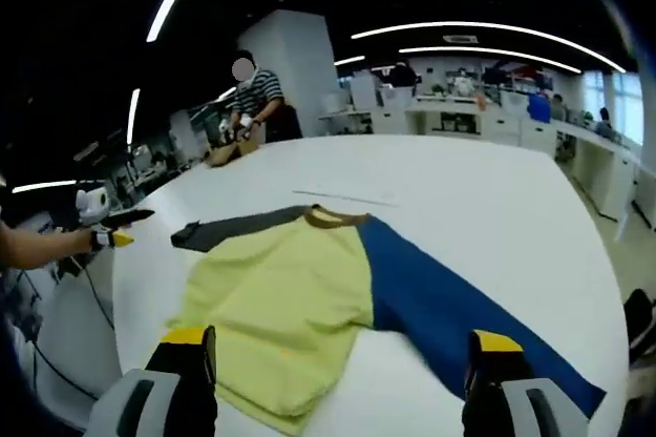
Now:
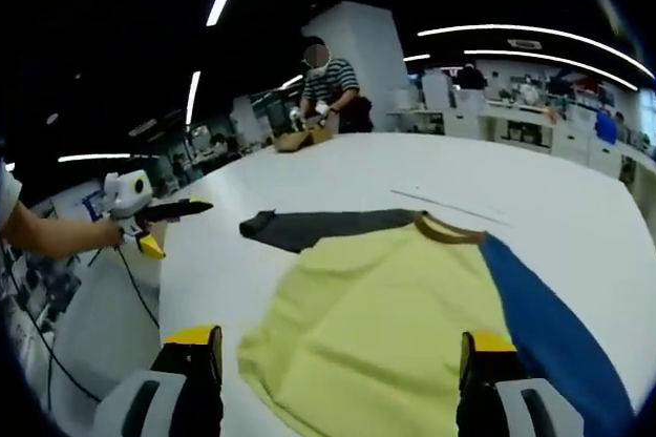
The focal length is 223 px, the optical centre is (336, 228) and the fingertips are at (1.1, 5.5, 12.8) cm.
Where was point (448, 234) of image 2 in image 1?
[329, 220]
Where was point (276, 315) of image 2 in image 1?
[189, 300]
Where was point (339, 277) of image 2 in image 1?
[237, 266]
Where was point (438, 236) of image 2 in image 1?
[320, 223]
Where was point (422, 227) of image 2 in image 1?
[309, 217]
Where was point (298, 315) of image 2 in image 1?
[204, 297]
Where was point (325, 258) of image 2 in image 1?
[228, 253]
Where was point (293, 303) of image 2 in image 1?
[200, 288]
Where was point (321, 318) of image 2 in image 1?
[223, 299]
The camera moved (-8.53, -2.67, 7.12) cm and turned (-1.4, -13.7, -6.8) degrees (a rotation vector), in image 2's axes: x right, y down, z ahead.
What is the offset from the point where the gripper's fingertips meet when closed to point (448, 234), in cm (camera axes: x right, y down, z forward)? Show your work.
In image 1: (329, 220)
Lens distortion: too large to triangulate
Depth ≈ 30.9 cm
Right of the camera ≈ 17.1 cm
Down from the camera ≈ 1.0 cm
From the fingertips = (right, down, depth) − fingertips = (17.1, 1.0, 30.9) − (1.1, 5.5, 12.8) = (16.0, -4.5, 18.1) cm
Is that point where the fingertips would close? no
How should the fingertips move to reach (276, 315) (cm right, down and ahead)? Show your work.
In image 1: (189, 300)
Lens distortion: too large to triangulate
Depth ≈ 23.3 cm
Right of the camera ≈ -6.8 cm
Down from the camera ≈ 9.9 cm
From the fingertips = (right, down, depth) − fingertips = (-6.8, 9.9, 23.3) − (1.1, 5.5, 12.8) = (-7.9, 4.4, 10.5) cm
Is that point where the fingertips would close? no
